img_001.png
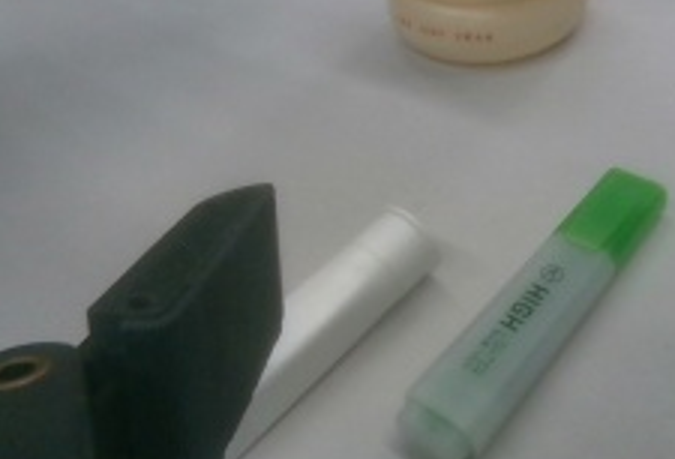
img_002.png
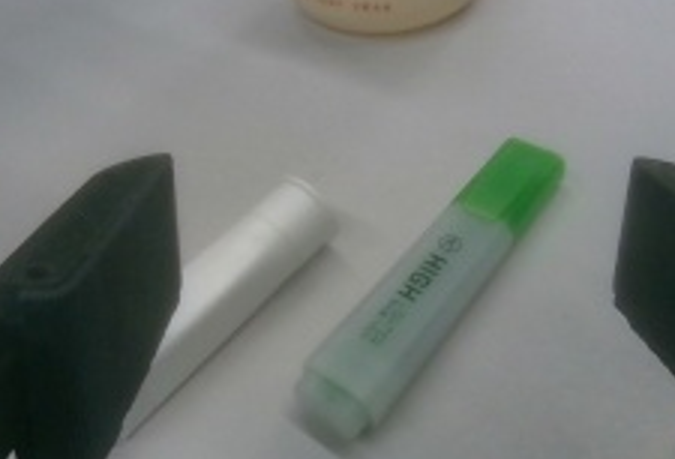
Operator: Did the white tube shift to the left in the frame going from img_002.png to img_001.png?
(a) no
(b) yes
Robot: a
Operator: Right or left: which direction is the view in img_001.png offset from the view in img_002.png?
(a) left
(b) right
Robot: a
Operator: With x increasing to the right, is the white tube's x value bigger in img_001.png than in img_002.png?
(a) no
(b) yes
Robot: b
